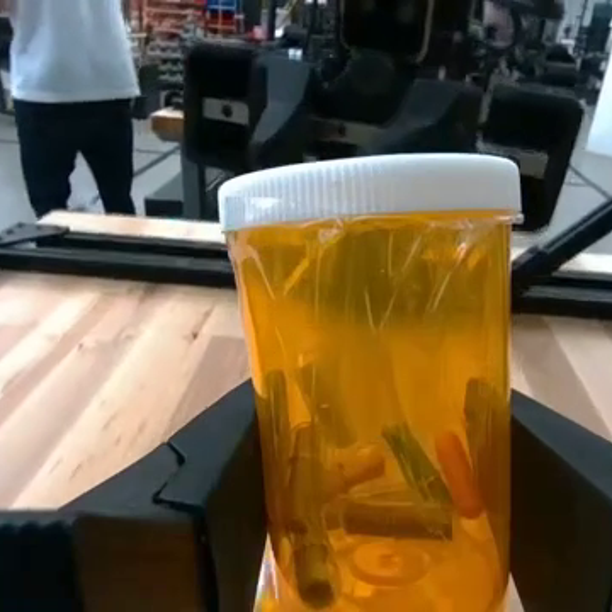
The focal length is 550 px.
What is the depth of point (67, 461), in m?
0.323
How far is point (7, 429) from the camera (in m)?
0.344
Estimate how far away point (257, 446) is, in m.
0.082
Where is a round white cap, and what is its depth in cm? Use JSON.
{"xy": [425, 181], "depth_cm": 7.3}
